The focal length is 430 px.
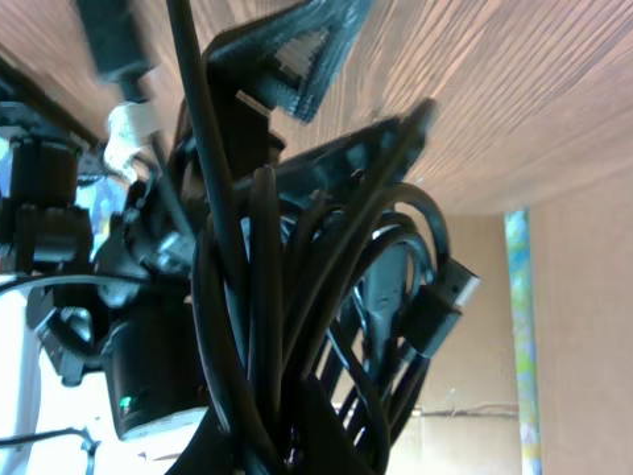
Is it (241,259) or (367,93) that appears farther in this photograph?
(367,93)

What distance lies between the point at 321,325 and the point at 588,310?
817 millimetres

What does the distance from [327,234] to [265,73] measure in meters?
0.146

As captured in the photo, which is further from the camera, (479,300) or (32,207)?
(479,300)

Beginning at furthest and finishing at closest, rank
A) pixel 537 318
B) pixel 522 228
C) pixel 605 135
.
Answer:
pixel 522 228, pixel 537 318, pixel 605 135

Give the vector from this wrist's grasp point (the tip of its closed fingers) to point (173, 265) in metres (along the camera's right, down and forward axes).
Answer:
(-0.064, -0.019, 0.119)

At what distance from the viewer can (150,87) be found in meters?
0.374

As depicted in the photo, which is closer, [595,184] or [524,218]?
[595,184]

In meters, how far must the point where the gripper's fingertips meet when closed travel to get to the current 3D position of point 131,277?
0.164

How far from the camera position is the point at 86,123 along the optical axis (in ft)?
1.438

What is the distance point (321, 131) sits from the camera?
1.604 feet

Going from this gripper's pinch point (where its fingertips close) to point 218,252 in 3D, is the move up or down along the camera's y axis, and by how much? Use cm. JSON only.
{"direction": "up", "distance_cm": 3.1}

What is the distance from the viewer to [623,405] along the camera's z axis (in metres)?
0.689

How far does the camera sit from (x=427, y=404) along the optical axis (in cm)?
93.0

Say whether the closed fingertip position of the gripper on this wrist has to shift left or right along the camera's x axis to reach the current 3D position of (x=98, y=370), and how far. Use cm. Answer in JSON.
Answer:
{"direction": "left", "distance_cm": 13.4}

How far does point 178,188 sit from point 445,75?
0.922 ft

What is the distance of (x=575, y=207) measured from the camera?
79.3 centimetres

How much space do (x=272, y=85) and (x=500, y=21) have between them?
18.6cm

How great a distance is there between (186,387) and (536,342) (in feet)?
2.858

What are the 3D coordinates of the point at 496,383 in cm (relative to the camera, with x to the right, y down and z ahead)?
(38.0, 31.1, 94.6)

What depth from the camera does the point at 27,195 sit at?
382 mm

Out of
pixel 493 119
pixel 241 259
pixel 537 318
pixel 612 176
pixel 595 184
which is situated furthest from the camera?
pixel 537 318

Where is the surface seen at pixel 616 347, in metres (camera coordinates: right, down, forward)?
(0.461, 0.171, 0.701)

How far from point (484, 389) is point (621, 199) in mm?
469

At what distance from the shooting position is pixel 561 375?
0.826m

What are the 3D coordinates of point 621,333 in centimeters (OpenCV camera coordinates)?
(46.3, 14.6, 69.3)

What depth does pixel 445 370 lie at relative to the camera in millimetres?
942
